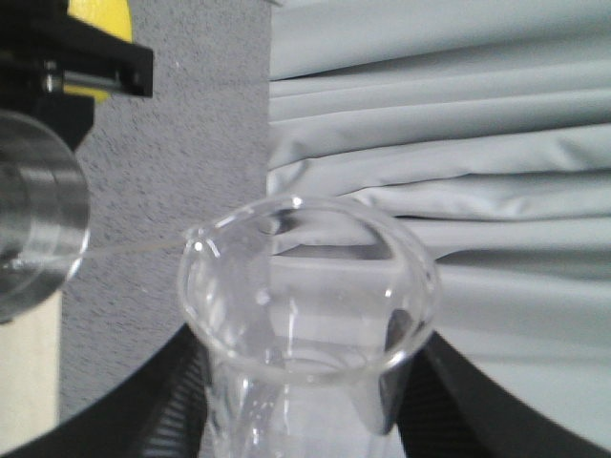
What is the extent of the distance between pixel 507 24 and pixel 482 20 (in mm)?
27

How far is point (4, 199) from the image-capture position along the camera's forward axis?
0.398 feet

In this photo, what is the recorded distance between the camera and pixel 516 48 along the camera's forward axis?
1.753 ft

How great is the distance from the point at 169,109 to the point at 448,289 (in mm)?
345

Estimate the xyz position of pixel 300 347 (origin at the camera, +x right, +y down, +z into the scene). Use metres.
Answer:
(-0.002, 0.030, 0.110)

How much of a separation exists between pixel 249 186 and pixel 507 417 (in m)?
0.510

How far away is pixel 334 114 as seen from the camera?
1.875ft

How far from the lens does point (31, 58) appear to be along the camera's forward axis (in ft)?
0.424

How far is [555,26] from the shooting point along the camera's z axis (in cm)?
51.0

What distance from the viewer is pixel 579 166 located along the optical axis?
48.4cm

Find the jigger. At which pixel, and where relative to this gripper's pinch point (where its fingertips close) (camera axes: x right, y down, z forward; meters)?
(32, 229), offset (-0.073, -0.029, 0.006)

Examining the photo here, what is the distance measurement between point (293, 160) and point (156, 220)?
24.9cm

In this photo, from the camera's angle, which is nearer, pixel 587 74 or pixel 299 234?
pixel 299 234

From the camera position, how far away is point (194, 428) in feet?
0.302

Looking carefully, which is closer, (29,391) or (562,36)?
(29,391)

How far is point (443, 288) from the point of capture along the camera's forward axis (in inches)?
20.57

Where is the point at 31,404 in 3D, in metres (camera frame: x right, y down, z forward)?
(-0.163, 0.108, 0.276)

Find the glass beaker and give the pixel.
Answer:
(305, 304)

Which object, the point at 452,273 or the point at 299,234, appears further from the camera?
the point at 452,273
